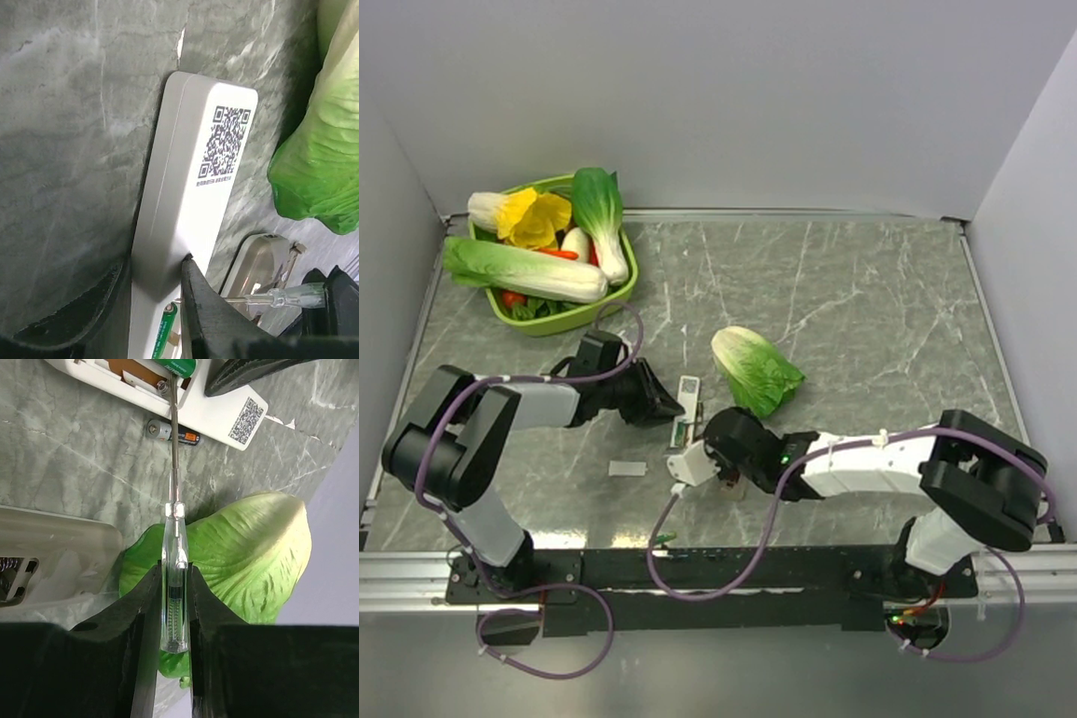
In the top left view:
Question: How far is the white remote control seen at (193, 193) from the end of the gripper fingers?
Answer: Close to 1.4in.

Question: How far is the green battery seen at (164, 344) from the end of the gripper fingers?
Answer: Close to 1.8in.

